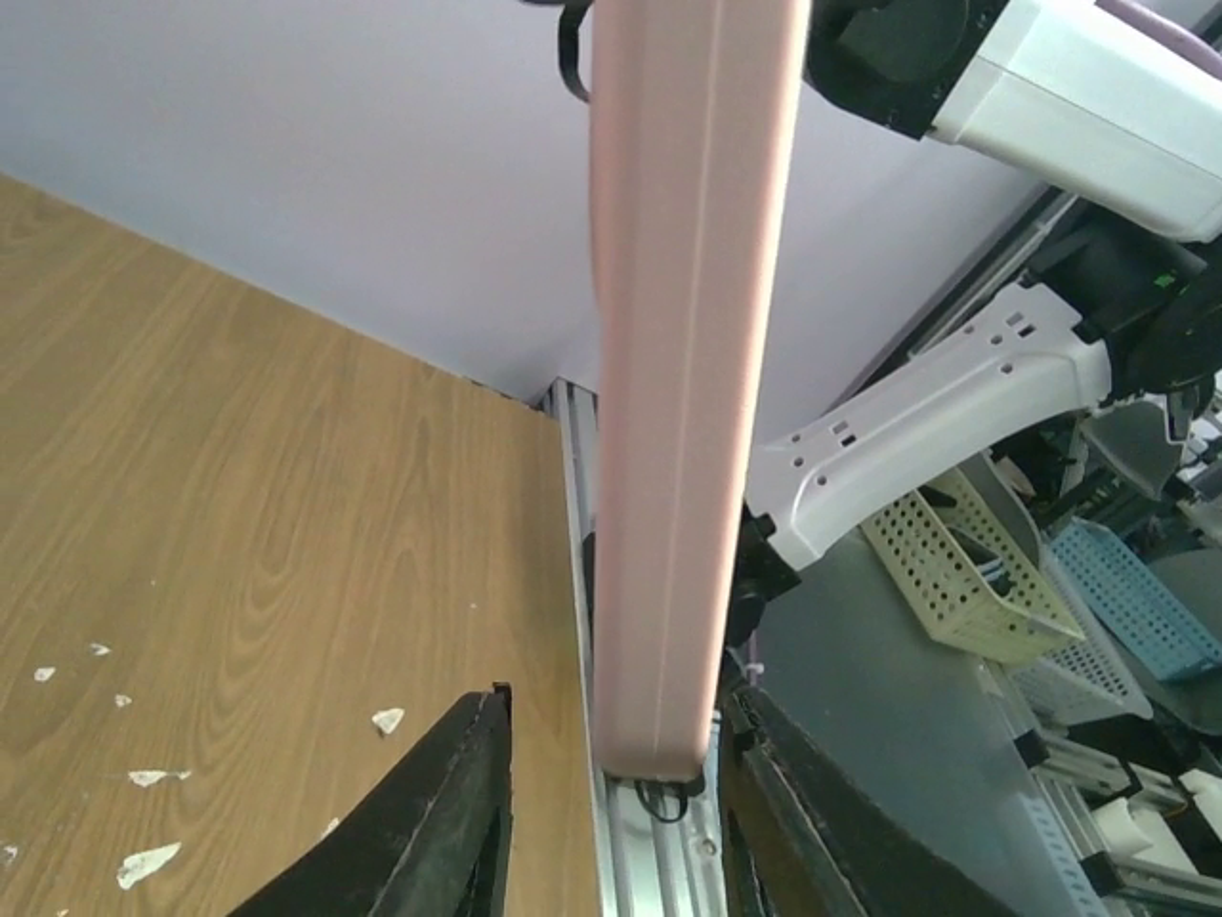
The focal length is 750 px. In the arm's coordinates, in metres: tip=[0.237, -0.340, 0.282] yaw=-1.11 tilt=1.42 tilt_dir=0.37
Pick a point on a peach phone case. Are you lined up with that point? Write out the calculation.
Peach phone case: at (697, 77)
Where the gripper would land, going straight down: below the picture
Gap right in the picture: about -0.035 m
Gap up in the picture: about -0.001 m
Picture right, in the arm's axes = (cos(yaw), sin(yaw)) = (cos(-1.11), sin(-1.11)) = (0.445, -0.896)
Picture up, in the arm's axes = (-sin(yaw), cos(yaw)) = (0.896, 0.445)
Move = gap right * picture right + gap up * picture up = -0.035 * (0.445, -0.896) + (-0.001) * (0.896, 0.445) = (-0.016, 0.031) m
Goal = tip + move = (0.237, -0.340) + (-0.016, 0.031) = (0.221, -0.309) m
Distance to move = sqrt((-0.016)^2 + 0.031^2) = 0.035 m
Lined up (within 0.02 m)? 0.035 >= 0.02, so no
